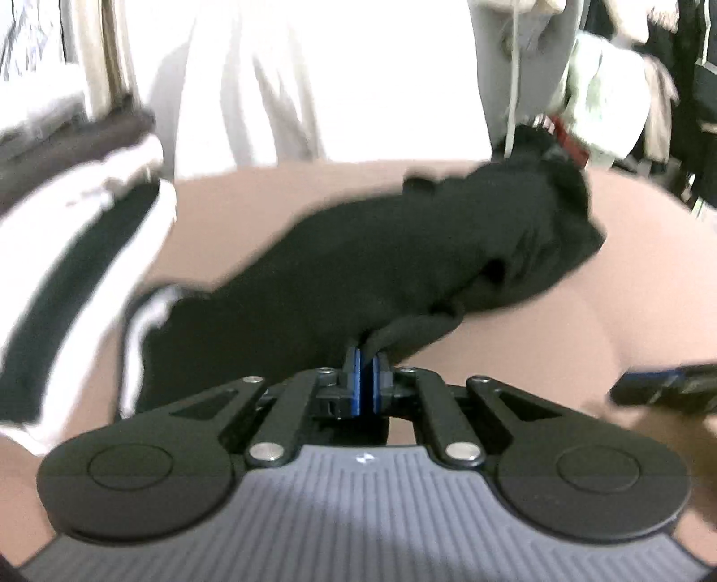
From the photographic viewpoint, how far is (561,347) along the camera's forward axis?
26.6 centimetres

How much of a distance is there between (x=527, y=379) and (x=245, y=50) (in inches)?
33.90

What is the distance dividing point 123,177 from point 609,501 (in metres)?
0.43

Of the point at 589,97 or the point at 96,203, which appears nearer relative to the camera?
the point at 96,203

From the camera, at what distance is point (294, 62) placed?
2.069 feet

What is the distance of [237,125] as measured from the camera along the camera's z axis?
2.412ft

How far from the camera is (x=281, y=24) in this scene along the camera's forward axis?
586mm

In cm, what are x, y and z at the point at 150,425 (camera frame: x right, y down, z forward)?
(-5.0, 3.3, 6.3)

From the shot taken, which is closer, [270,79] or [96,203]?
[96,203]

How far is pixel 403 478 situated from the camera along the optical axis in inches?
2.21

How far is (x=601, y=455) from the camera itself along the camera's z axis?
0.05m

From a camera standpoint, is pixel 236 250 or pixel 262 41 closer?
pixel 236 250

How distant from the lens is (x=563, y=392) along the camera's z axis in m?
0.23

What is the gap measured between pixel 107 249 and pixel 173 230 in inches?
7.31

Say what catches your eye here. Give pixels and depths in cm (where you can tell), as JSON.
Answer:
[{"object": "brown bed cover", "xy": [604, 313], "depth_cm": 29.7}, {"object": "black garment", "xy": [381, 250]}]

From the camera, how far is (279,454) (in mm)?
61

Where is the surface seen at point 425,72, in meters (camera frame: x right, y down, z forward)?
(0.154, -0.519, 0.678)

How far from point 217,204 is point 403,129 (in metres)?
0.46
